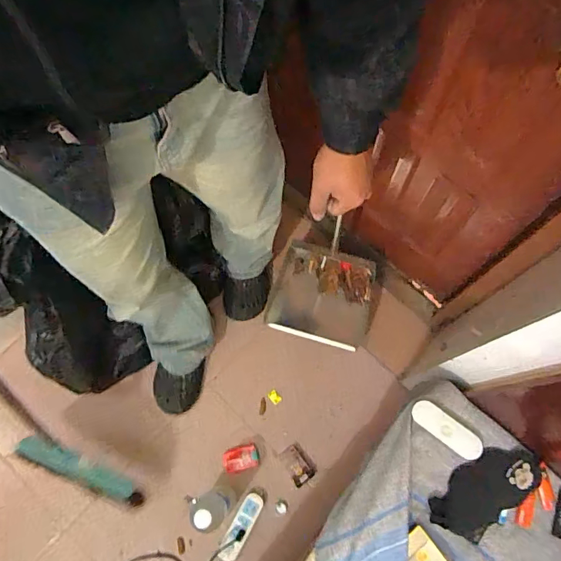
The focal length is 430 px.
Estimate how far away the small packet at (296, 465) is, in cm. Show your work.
Endpoints: (287, 446), (309, 481)
True span: about 11.1 cm
Apparent span = sqrt((309 - 287)^2 + (481 - 446)^2) = 41 px
Distance from the camera = focal length * true span / apparent span = 430 * 11.1 / 41 = 116.4 cm
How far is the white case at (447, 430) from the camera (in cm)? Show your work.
Endpoints: (413, 404), (481, 455)
True span: about 15.2 cm
Apparent span = sqrt((481 - 413)^2 + (455 - 404)^2) = 85 px
Distance from the camera = focal length * true span / apparent span = 430 * 15.2 / 85 = 76.9 cm
